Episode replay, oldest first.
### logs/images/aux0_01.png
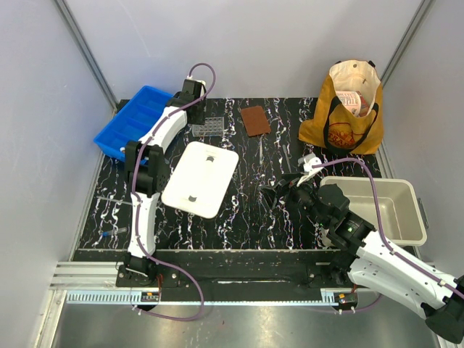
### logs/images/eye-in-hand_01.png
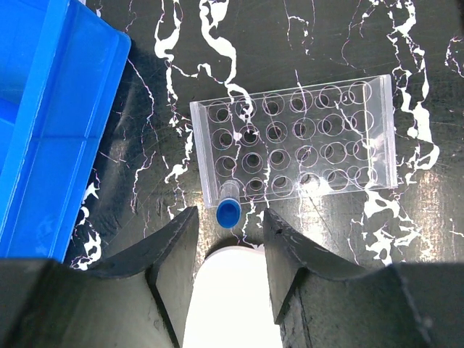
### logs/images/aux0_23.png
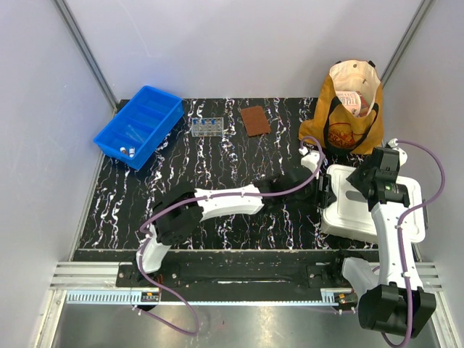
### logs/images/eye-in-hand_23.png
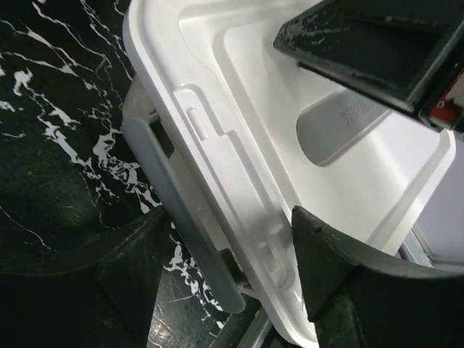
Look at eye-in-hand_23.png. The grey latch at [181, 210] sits 13.8 cm from the camera.
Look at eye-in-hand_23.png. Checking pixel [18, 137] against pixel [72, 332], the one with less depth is pixel [72, 332].
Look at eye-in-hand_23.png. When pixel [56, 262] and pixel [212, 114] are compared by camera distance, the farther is pixel [212, 114].
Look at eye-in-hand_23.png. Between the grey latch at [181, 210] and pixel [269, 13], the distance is 11.5 cm.
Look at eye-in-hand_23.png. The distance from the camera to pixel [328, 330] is 9.2 cm.
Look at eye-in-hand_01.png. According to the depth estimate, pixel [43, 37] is 14.5 cm from the camera.
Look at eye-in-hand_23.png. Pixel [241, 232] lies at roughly 12.8 cm from the camera.
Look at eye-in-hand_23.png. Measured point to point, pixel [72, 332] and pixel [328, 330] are 7.5 cm apart.
